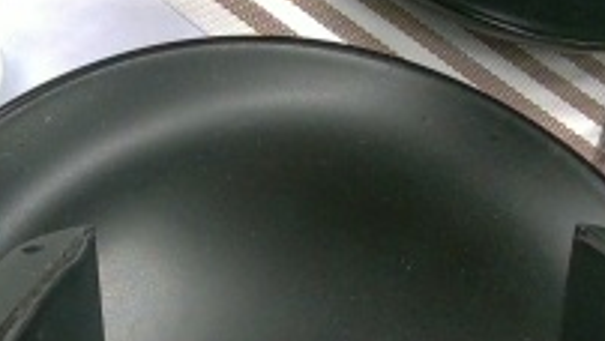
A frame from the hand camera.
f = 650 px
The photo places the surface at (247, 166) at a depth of 18 cm.
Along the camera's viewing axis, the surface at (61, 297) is 8 cm out.
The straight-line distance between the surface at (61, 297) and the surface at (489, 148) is 14 cm.
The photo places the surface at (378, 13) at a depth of 26 cm.
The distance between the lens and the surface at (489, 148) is 19 cm.
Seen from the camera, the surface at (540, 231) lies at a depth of 18 cm.
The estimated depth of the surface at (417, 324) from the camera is 17 cm.
